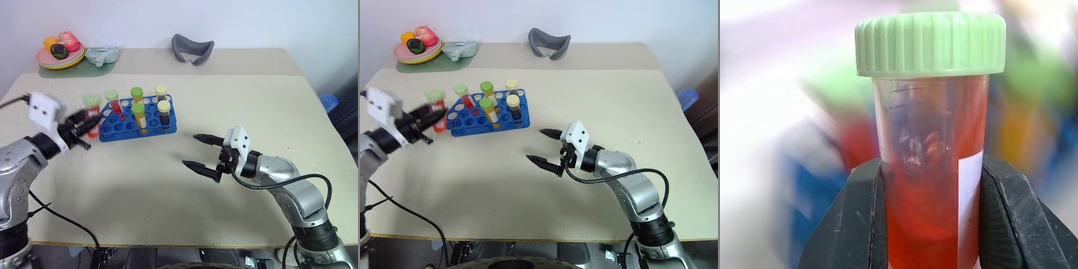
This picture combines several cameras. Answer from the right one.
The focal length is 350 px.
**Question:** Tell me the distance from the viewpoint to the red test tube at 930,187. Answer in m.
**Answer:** roughly 0.078 m

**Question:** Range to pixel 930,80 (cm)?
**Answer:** roughly 7.3 cm

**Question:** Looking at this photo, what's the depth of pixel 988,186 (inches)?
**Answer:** roughly 3.1 in

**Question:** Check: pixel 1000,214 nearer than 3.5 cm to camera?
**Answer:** no

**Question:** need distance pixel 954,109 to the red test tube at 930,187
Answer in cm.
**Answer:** roughly 1.8 cm

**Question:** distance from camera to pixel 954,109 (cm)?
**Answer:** roughly 7.5 cm

